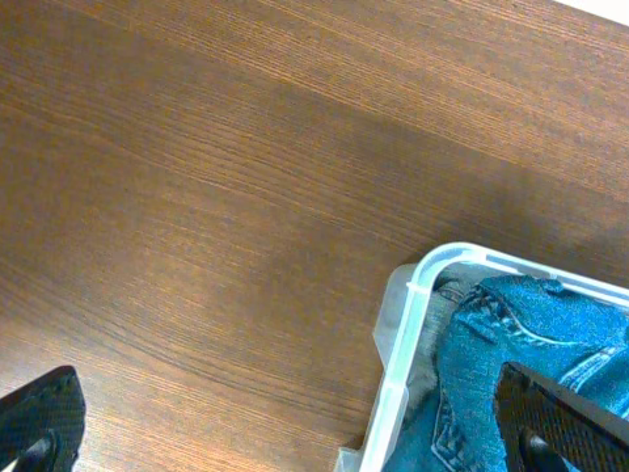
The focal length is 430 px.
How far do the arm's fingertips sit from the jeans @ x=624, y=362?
27.8 cm
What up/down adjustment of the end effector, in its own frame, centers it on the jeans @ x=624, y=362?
down: 11.8 cm
